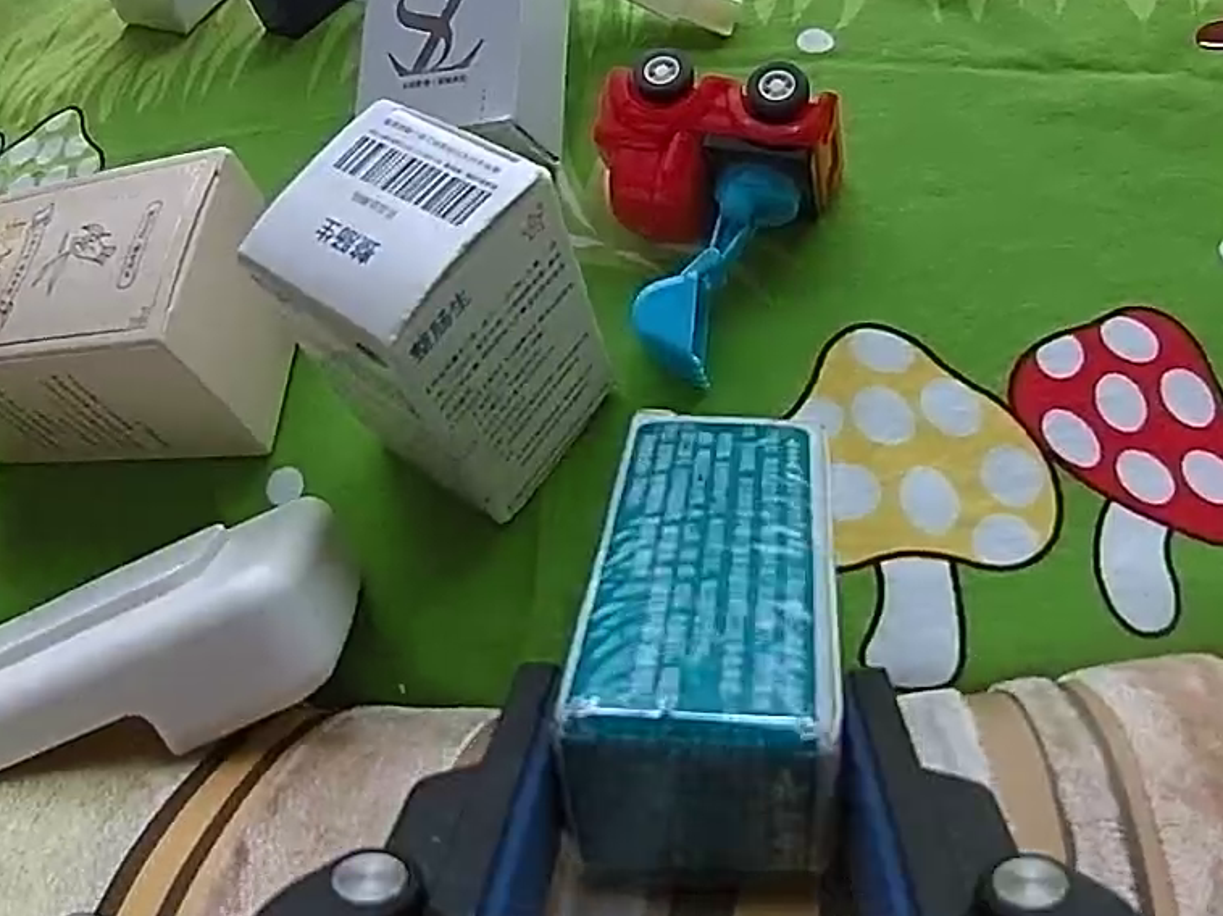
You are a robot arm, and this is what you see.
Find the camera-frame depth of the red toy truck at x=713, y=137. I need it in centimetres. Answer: 20.3 cm.
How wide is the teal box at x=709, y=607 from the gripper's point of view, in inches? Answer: 1.2 in.
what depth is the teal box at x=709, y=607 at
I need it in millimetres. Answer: 116 mm.
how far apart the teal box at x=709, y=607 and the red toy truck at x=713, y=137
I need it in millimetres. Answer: 120 mm.
